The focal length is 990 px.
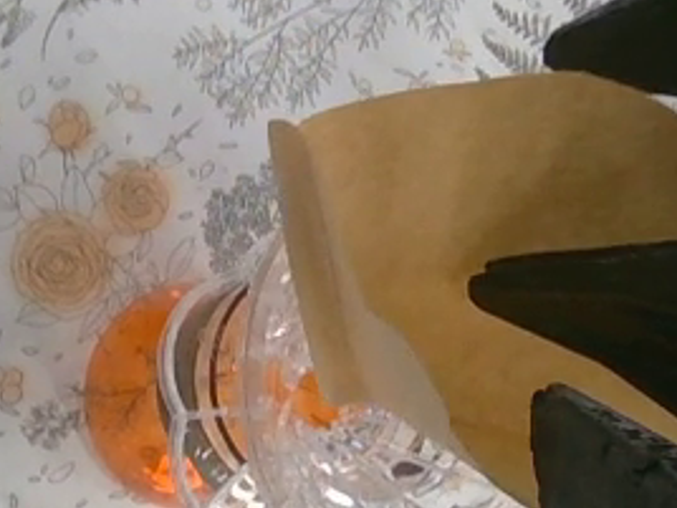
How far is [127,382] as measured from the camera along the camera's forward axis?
15.05 inches

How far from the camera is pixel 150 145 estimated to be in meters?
0.404

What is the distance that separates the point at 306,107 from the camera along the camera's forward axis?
43.9 centimetres

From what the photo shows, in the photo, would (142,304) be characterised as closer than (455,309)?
No

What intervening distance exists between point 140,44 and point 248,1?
2.19 inches

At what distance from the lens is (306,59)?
44.4 centimetres

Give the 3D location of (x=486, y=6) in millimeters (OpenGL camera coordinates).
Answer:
(71, 121, -493)

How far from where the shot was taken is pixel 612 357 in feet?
0.628

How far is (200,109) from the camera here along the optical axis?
1.367 ft

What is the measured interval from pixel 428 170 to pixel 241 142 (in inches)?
9.23

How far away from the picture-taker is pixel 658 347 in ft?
0.601

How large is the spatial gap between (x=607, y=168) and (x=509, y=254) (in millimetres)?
25

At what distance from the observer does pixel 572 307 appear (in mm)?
184

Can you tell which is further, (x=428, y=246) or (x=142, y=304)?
(x=142, y=304)

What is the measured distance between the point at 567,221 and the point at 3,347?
0.795 ft

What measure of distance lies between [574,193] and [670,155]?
0.79 inches

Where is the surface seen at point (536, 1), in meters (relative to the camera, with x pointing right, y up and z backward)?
(0.099, 0.127, -0.508)

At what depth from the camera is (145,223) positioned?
39.7 cm

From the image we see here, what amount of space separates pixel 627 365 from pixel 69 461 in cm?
24.4

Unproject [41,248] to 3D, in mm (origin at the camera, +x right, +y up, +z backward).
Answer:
(-116, 2, -377)
